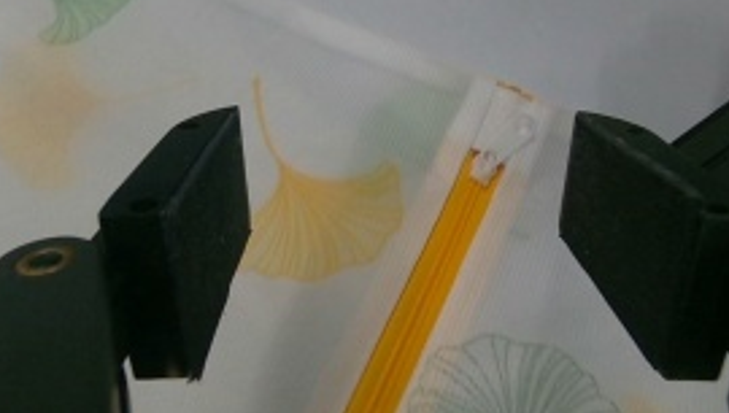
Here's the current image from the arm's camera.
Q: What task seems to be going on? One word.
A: Unzipping
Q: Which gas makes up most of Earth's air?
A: Nitrogen
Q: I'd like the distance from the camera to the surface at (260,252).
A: 155 mm
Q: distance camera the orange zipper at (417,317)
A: 153 mm
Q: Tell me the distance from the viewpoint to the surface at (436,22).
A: 203 mm
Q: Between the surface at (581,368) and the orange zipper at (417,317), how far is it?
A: 44 mm
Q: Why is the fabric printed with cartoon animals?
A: The fabric is actually printed with fan-shaped leaves, not cartoon animals.
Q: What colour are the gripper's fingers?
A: The gripper's fingers are black.
